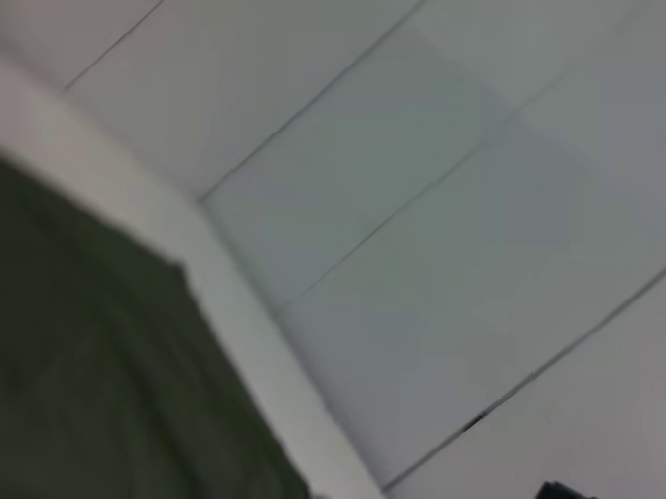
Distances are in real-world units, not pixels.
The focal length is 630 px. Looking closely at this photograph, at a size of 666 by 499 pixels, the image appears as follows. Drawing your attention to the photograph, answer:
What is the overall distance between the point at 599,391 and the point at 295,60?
78.0 centimetres

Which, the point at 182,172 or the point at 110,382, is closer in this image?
the point at 110,382

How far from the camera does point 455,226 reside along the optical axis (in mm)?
1056

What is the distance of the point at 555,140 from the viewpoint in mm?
1037

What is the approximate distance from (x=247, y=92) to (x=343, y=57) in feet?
0.68

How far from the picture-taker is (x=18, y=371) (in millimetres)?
404

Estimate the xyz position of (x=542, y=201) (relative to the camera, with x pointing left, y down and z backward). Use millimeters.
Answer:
(-342, -82, -1008)

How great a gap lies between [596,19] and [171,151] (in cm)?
79.2

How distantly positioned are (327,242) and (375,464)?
39.3 centimetres

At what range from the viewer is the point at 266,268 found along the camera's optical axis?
118.4 cm

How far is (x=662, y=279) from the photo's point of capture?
895mm

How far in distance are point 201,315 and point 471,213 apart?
0.49 meters

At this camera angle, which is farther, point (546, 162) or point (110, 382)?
point (546, 162)

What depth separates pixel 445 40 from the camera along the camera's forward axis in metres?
1.20

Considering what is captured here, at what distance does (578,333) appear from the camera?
915mm

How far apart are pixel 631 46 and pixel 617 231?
1.076 ft

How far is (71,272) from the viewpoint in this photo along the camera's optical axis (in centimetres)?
57.9

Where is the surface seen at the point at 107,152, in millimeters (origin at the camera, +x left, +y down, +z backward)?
(366, -169, -1070)

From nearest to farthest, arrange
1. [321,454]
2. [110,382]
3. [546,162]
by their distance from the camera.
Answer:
[110,382]
[321,454]
[546,162]

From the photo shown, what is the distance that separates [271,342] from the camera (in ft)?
3.42

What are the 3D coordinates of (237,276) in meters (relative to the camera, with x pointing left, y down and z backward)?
(0.167, 0.044, -1.202)

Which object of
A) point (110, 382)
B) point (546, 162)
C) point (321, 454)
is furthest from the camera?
point (546, 162)
